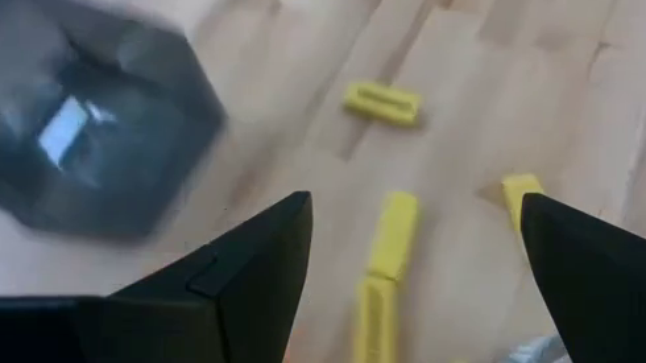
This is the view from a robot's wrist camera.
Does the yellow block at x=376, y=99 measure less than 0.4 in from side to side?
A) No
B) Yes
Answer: A)
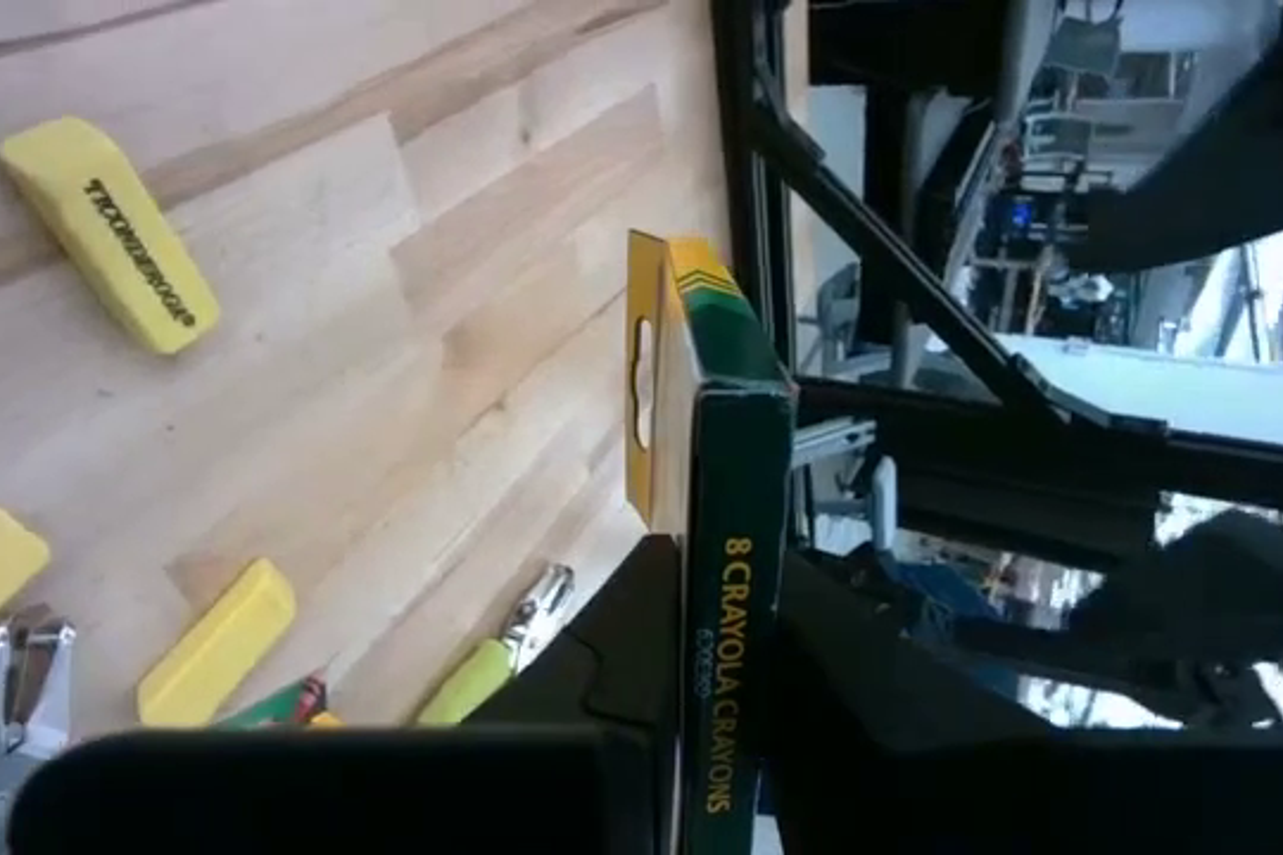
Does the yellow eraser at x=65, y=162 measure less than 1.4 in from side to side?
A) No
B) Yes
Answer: B)
